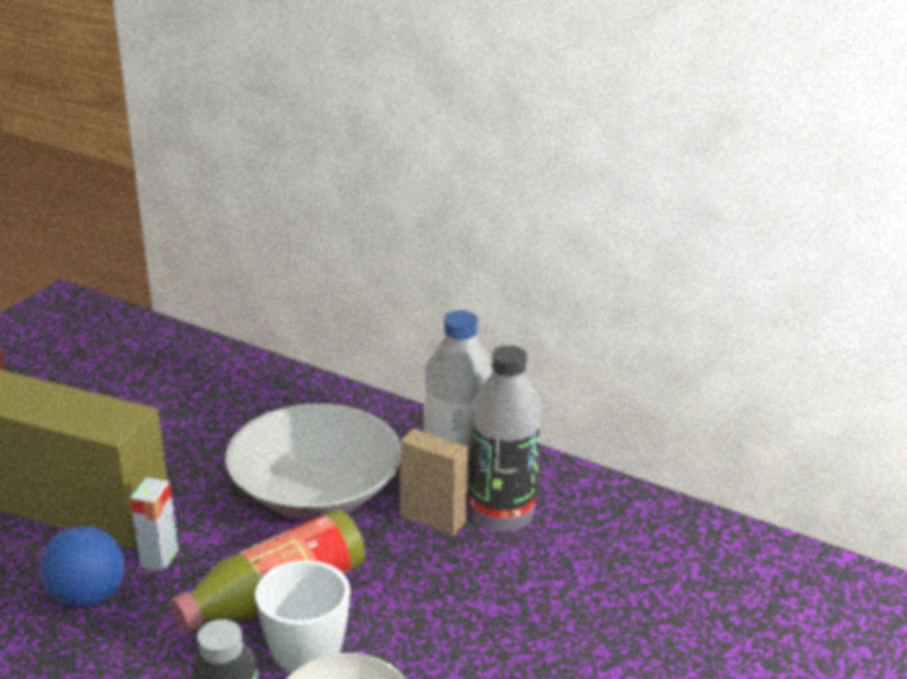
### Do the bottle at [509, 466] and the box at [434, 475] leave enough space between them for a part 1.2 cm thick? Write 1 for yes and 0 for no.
0

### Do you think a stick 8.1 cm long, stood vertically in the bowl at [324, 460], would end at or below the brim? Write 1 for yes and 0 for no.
0

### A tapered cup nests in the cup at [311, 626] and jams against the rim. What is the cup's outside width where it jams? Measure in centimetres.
6.6 cm.

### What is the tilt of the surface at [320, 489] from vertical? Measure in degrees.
90 deg.

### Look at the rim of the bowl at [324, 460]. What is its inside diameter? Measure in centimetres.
15.2 cm.

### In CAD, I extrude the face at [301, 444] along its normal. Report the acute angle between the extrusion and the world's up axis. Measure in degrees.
48 deg.

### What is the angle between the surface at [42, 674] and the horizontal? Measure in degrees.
0 deg.

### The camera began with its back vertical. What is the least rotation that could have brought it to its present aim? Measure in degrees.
31 deg.

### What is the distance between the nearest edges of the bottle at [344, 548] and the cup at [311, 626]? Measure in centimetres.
0.9 cm.

